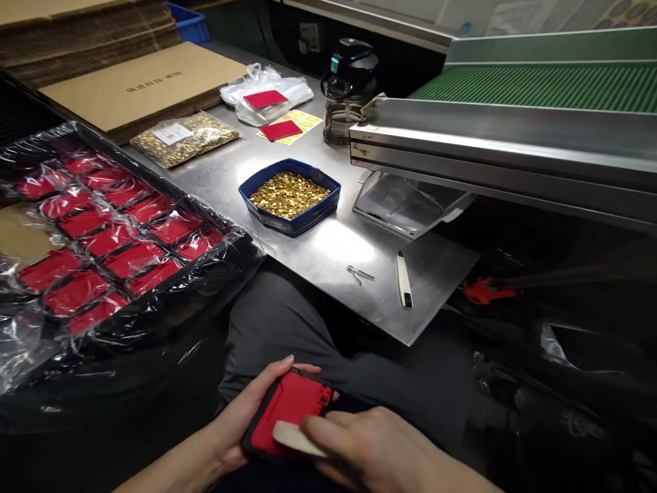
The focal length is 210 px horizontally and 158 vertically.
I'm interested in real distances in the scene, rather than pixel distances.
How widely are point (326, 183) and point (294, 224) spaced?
0.141 metres

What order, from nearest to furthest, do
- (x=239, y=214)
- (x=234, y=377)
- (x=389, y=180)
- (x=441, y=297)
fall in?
(x=234, y=377), (x=441, y=297), (x=239, y=214), (x=389, y=180)

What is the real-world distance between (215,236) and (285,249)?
0.451ft

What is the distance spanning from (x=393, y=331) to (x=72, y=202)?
2.373 feet

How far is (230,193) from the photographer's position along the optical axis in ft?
1.571

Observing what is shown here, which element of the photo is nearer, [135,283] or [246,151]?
[135,283]

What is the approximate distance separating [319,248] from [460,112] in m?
0.362

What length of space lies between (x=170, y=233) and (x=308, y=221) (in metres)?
0.273

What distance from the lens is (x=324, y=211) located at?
1.420ft

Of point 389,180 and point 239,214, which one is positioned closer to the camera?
point 239,214

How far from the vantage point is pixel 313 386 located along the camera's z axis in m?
0.270

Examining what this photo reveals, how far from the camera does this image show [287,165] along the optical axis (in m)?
0.431

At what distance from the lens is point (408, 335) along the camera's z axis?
37.6cm

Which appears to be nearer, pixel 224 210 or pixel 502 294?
pixel 224 210

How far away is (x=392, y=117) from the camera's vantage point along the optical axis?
330mm

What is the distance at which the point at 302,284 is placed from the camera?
444mm

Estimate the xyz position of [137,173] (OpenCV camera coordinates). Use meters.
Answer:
(-0.373, -0.190, 0.394)

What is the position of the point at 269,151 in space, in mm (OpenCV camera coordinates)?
(-157, -332, 550)

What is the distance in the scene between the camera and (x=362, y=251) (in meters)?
0.456

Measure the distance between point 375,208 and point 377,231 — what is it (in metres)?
0.066

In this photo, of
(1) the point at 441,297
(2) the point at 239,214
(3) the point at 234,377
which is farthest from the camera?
(2) the point at 239,214

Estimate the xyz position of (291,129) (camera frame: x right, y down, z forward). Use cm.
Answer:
(-10.4, -43.0, 58.1)

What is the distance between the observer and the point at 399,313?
0.392 m
